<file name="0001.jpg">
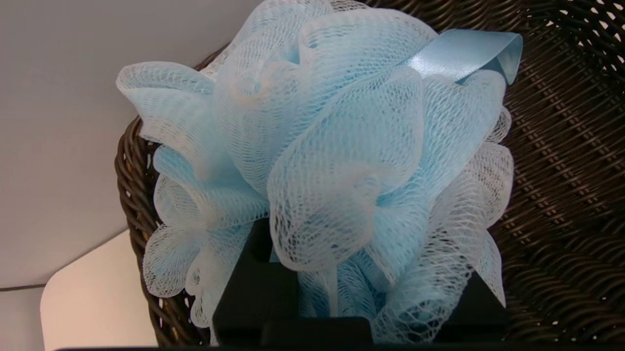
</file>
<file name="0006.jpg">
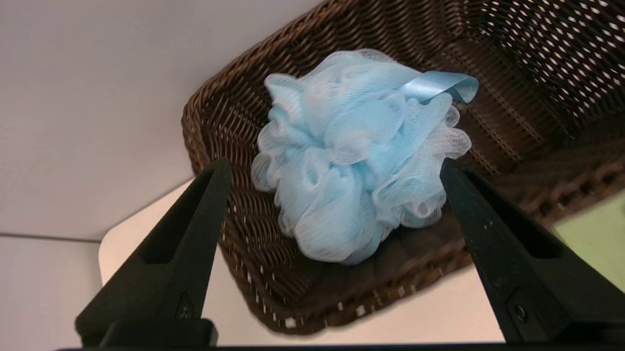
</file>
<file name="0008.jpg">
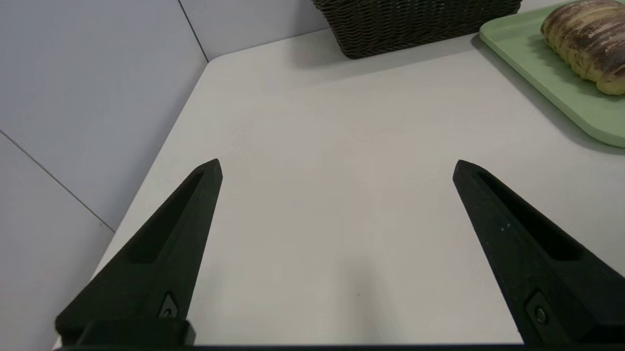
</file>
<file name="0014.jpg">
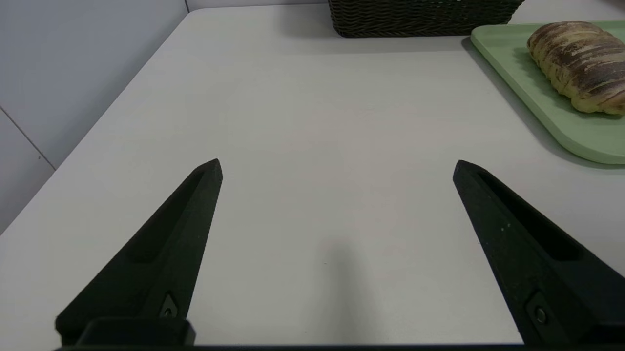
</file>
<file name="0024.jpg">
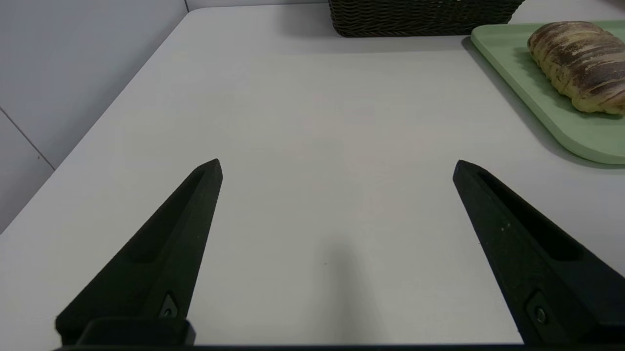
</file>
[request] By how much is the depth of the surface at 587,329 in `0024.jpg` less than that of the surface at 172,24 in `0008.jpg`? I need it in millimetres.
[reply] 446 mm
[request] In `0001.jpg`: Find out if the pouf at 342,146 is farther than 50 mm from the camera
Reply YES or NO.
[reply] YES
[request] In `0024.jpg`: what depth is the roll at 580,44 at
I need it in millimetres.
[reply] 303 mm
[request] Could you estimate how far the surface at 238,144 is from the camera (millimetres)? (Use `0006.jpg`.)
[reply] 278 mm
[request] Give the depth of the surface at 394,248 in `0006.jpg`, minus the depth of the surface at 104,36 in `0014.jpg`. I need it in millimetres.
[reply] -135 mm
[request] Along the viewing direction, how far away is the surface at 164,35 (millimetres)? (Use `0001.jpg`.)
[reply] 149 mm
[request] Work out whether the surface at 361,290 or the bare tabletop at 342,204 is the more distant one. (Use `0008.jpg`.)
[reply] The bare tabletop at 342,204
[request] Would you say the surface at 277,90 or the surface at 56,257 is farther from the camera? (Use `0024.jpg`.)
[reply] The surface at 277,90
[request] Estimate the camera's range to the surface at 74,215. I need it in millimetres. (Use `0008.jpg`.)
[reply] 281 mm
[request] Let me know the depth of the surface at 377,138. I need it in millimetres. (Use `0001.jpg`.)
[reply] 101 mm
